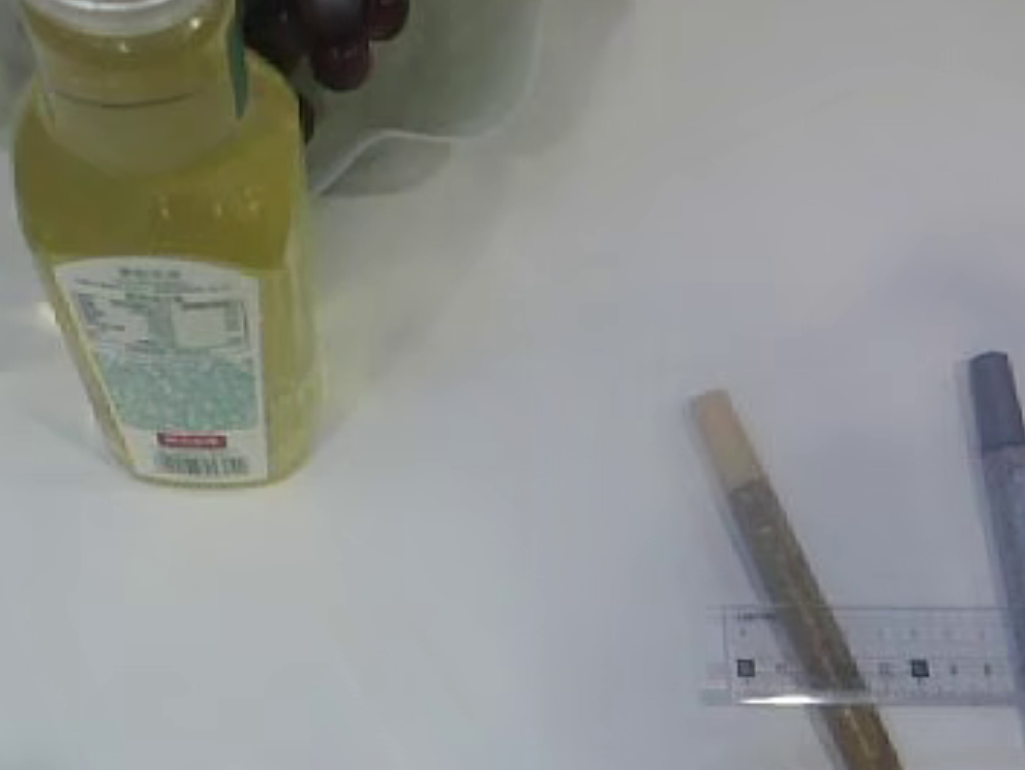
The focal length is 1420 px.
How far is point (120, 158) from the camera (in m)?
0.287
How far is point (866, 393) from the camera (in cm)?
45.2
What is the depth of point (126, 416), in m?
0.374
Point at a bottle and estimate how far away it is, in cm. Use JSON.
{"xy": [158, 143], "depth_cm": 28.5}
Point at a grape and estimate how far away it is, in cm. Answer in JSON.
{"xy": [338, 65], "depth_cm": 42.6}
